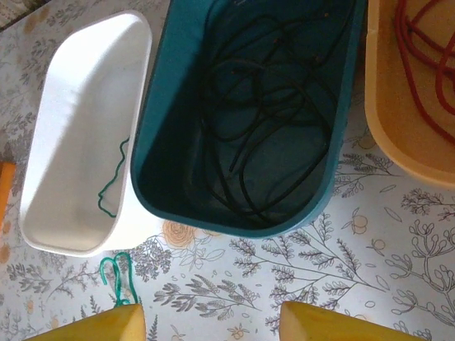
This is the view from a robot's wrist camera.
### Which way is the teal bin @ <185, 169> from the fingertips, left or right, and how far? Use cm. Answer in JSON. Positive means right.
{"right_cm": -2}

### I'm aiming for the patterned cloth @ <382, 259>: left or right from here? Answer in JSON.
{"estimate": "right"}

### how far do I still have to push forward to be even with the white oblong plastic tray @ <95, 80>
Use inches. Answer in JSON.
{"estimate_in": 14}

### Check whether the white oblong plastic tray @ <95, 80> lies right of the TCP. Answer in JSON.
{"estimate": false}

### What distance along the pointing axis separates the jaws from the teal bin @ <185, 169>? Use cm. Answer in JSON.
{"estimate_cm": 22}

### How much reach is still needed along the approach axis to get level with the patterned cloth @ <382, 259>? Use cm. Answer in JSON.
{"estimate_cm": 11}

